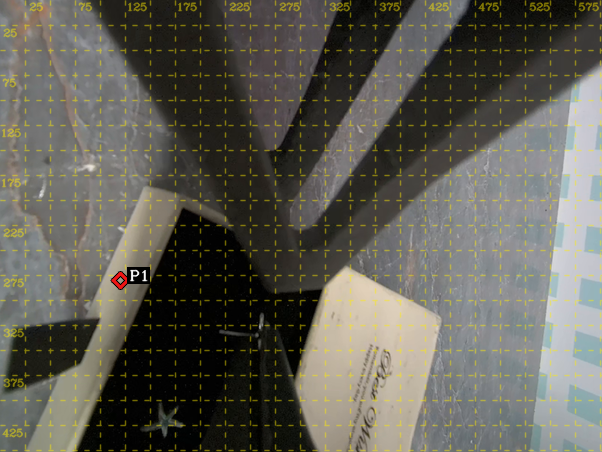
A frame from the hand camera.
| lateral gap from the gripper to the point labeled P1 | 3.7 cm to the left |
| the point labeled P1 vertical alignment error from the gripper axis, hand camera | 2.6 cm up |
